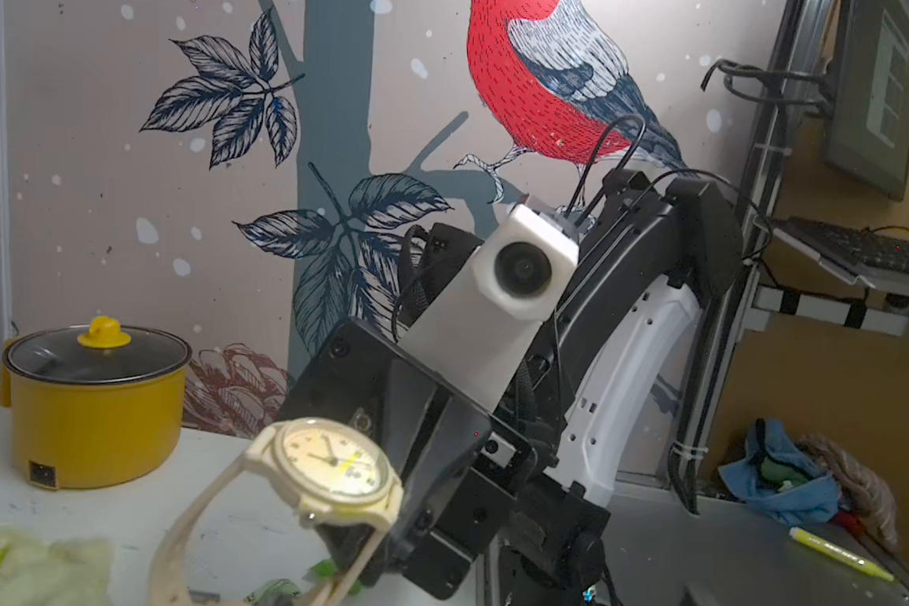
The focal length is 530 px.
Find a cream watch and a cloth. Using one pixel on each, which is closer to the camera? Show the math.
Cream watch: pixel (320, 460), depth ≈ 13.1 cm
Cloth: pixel (807, 502), depth ≈ 75.0 cm
Comparison: 13.1 < 75.0
Closer: cream watch
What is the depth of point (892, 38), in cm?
62.0
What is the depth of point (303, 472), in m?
0.124
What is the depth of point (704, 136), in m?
0.709
